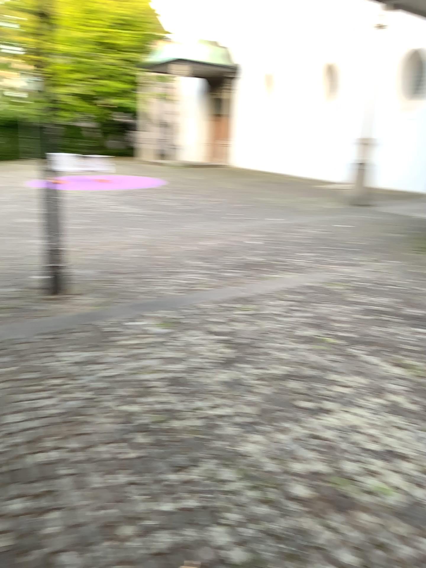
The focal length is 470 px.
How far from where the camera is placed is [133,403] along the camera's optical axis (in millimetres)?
2721

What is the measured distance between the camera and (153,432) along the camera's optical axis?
8.04ft

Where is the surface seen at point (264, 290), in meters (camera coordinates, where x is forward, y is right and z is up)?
(4.77, 0.51, -0.08)

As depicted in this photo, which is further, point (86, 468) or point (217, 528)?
point (86, 468)

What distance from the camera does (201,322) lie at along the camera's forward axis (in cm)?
398

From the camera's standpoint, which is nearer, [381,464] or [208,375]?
[381,464]

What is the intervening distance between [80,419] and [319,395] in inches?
54.9

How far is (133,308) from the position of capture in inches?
168

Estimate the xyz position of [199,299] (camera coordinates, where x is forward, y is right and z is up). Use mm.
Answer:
(4512, -136, -164)

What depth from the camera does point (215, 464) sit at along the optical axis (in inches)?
87.2

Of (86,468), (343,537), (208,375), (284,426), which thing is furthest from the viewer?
(208,375)

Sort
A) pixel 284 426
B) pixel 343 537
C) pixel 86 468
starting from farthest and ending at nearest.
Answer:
pixel 284 426, pixel 86 468, pixel 343 537

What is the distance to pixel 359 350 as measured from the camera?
3.46 m

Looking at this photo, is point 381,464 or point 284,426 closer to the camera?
point 381,464

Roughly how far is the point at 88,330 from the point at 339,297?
7.80 ft

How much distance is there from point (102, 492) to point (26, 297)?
3006mm

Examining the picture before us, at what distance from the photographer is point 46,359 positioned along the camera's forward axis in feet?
10.7

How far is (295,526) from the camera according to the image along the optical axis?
185 cm

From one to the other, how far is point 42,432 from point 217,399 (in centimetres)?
98

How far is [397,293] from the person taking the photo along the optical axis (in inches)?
187

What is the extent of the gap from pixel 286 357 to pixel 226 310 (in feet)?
3.33

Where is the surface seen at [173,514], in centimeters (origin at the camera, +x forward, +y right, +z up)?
(190, -16, -93)

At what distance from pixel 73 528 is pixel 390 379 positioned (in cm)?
210
